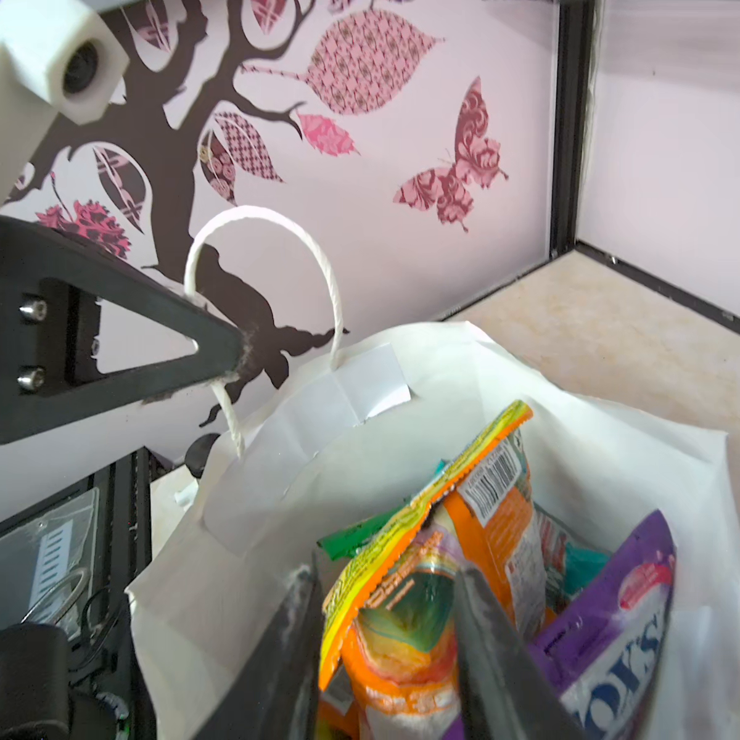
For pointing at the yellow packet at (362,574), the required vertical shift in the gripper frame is down.
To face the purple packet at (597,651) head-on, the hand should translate 8.4 cm to the right and 8.3 cm down.
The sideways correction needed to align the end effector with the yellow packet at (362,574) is 0.7 cm to the left.
